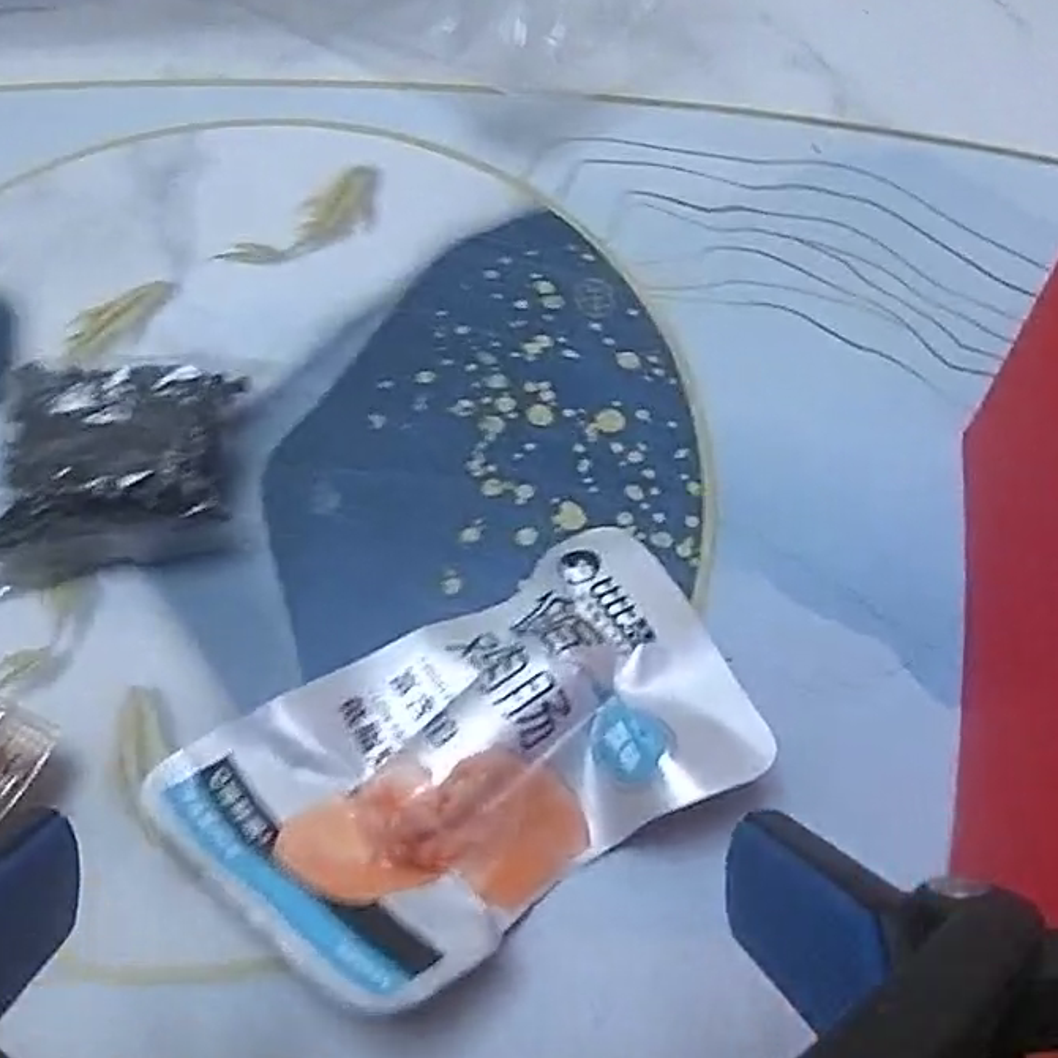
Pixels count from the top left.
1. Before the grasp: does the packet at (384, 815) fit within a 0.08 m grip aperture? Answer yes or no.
yes
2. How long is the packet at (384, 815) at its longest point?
0.107 m
